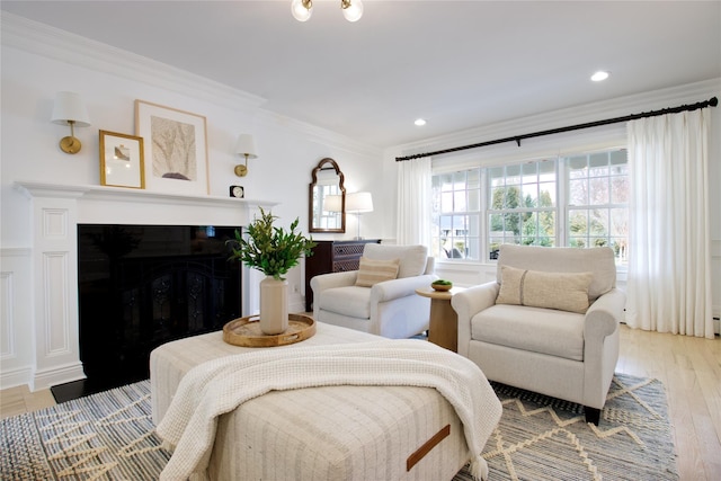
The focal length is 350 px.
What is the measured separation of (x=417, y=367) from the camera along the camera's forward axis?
1.30 meters

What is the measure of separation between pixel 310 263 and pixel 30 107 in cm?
288

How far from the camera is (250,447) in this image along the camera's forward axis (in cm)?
104

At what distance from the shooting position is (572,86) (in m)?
3.42

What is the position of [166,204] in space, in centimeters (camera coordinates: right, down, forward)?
(-167, -31, 301)

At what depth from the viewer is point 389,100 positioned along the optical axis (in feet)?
12.4

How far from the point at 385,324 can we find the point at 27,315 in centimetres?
252

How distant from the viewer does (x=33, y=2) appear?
2158 mm

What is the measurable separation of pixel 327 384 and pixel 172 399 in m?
0.65

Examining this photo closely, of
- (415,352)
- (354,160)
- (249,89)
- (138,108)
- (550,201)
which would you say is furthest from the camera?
(354,160)

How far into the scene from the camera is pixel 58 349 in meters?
2.38

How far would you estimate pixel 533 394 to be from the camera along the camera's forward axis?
7.09ft

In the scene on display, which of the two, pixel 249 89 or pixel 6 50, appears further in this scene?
pixel 249 89

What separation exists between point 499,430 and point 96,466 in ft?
6.02

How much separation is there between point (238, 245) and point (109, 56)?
71.9 inches

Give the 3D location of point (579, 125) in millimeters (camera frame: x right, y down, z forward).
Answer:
(2482, -1302, 3975)

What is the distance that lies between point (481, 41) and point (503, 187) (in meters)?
2.51

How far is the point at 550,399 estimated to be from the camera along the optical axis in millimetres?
2104

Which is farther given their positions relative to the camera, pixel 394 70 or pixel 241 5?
pixel 394 70

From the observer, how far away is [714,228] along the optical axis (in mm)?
3367

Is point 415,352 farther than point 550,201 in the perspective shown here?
No

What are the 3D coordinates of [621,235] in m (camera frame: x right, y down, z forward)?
(2.90, -0.05, 3.91)

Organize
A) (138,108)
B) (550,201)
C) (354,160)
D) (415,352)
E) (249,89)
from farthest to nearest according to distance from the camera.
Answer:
(354,160) → (550,201) → (249,89) → (138,108) → (415,352)
